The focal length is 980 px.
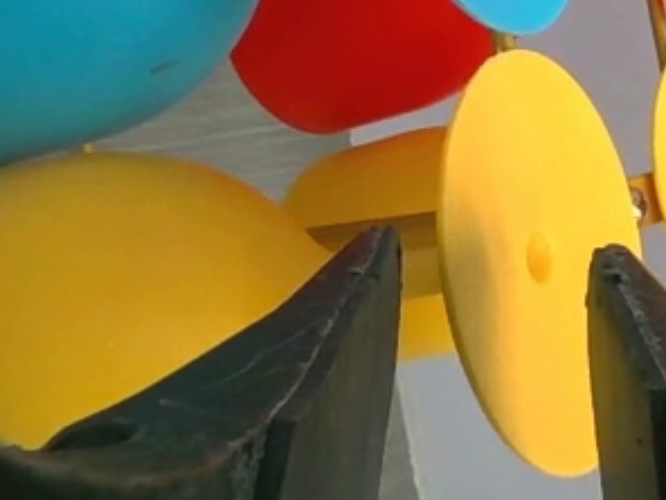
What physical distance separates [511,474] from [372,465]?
0.530 metres

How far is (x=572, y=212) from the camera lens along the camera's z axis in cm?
18.2

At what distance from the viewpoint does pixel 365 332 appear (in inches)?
4.35

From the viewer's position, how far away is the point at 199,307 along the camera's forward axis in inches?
8.75

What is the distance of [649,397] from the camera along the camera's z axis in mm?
84

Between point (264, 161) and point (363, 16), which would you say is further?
point (264, 161)

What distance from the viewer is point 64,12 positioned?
0.684 feet

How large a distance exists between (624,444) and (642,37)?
0.455m

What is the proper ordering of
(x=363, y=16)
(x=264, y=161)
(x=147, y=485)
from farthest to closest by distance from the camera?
(x=264, y=161), (x=363, y=16), (x=147, y=485)

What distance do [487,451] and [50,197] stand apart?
1.489 feet

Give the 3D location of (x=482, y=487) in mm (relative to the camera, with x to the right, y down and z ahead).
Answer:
(99, 153, 643)

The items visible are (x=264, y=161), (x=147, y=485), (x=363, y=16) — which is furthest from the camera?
(x=264, y=161)

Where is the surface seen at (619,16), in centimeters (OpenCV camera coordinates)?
(15.7, -12.7, 50.8)

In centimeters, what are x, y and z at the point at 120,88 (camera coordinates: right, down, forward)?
(-4.5, -3.5, 21.9)

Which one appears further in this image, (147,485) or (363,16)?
(363,16)

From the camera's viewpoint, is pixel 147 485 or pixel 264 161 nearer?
pixel 147 485

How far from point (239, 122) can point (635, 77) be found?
0.731ft

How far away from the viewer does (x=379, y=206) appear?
0.282 meters

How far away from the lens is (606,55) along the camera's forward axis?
1.704 ft

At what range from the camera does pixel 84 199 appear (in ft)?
0.756

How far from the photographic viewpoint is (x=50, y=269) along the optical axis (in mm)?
225

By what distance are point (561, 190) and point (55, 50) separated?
0.110 metres

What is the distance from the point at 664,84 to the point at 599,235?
0.056 metres
